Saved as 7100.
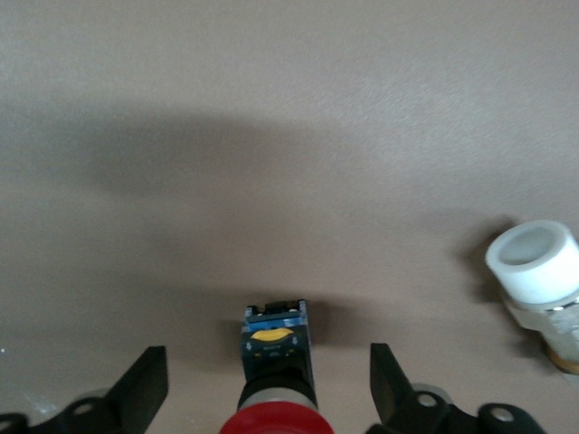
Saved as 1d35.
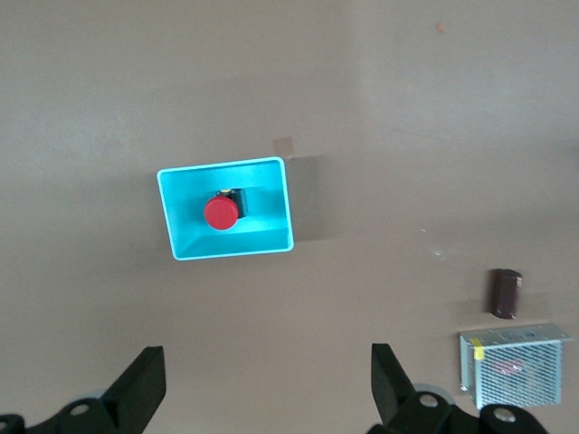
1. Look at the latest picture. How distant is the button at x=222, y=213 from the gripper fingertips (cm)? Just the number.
24.8
